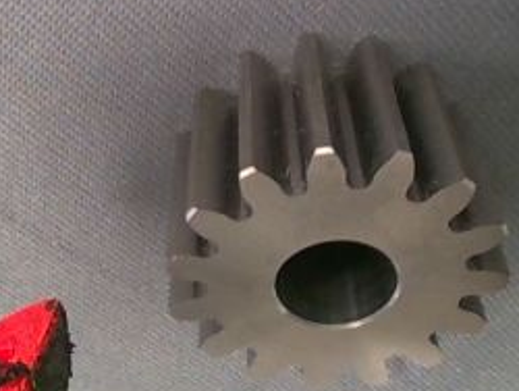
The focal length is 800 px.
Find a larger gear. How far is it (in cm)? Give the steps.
Location: (337, 279)
Endpoints: (338, 73), (338, 375)
Size in pixels = 375 - 73 = 302 px
Actual size ≈ 4.1 cm
Distance = focal length * actual size / size in pixels = 800 * 4.1 / 302 = 10.9 cm
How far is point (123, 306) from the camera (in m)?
0.139
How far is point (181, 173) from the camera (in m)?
0.113
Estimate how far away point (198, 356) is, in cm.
14.7
